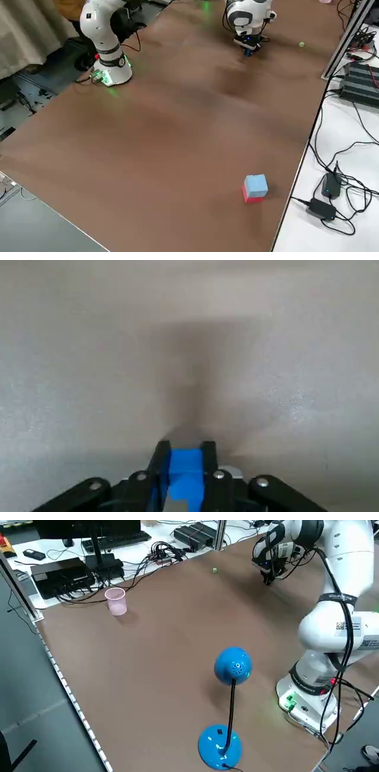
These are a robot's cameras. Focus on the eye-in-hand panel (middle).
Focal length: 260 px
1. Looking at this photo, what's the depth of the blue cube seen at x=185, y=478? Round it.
13 centimetres
